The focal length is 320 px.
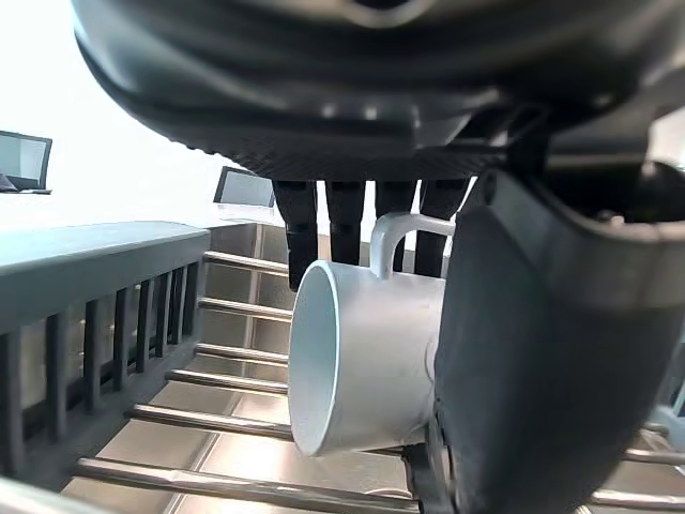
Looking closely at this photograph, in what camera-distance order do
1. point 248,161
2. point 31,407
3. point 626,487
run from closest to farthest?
1. point 248,161
2. point 31,407
3. point 626,487

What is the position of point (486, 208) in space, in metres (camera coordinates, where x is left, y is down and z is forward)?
(-0.021, -0.010, 0.054)

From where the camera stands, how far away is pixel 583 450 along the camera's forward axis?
0.056 m

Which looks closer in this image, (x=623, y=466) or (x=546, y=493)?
(x=546, y=493)

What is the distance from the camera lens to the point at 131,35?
0.043 metres

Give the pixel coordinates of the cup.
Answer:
[364, 364]

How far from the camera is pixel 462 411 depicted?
0.066 m

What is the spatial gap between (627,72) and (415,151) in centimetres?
3.0

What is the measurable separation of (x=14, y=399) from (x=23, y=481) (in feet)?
0.087

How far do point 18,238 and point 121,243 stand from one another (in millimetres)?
29

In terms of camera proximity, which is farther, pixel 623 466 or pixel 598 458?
pixel 623 466

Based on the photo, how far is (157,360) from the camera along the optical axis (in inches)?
6.51

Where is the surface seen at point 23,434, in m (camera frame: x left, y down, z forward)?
(0.099, 0.049, 0.092)

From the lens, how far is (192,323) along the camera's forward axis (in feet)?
0.643

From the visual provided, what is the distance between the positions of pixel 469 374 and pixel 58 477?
0.136m

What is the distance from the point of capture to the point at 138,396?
15.0cm

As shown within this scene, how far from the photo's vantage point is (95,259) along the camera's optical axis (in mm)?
111

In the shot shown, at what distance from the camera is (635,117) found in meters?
0.045
